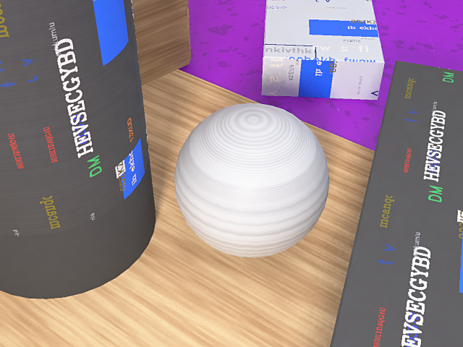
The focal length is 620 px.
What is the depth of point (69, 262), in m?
0.252
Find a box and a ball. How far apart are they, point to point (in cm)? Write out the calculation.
Box: at (322, 50), depth ≈ 36.5 cm
Ball: at (252, 180), depth ≈ 23.7 cm
Gap across the image ≈ 8.7 cm
Depth gap = 36.5 - 23.7 = 12.8 cm
Distance = √(gap across the image² + depth gap²) = √(8.7² + 12.8²) = 15.5 cm
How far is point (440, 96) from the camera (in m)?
0.281
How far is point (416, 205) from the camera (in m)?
0.230
